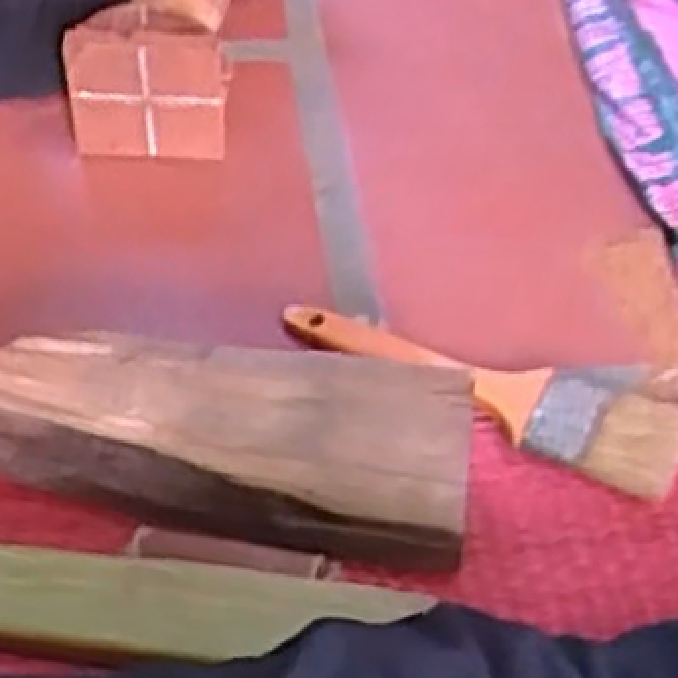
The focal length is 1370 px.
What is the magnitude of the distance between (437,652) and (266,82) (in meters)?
0.440

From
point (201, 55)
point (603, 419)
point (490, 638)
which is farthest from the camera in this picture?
point (201, 55)

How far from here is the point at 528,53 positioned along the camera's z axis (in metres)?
0.737

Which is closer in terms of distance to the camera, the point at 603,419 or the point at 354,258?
the point at 603,419

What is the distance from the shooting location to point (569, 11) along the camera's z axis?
75.5 cm

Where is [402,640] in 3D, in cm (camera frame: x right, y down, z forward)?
(1.8, 8.4, 38.0)

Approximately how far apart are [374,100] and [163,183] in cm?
12.4

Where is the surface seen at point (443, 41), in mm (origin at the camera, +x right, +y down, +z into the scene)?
(56, -160, 742)

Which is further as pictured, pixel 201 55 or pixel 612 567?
pixel 201 55

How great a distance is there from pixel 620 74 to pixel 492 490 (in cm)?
27.0

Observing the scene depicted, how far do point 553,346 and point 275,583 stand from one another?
18.8 centimetres

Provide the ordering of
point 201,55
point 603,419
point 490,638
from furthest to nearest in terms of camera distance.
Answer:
point 201,55 → point 603,419 → point 490,638

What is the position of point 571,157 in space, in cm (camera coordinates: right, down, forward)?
(11.7, -9.2, 69.4)

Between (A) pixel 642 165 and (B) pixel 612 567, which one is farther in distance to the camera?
(A) pixel 642 165

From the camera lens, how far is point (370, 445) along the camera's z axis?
1.666ft

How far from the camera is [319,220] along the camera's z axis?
2.233ft

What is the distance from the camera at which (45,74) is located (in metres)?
0.691

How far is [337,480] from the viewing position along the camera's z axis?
51.0cm

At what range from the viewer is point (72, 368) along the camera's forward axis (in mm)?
514

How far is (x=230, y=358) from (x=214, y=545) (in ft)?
0.231

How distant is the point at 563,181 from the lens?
2.239ft

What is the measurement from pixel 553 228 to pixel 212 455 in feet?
0.761

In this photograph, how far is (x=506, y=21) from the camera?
748 mm
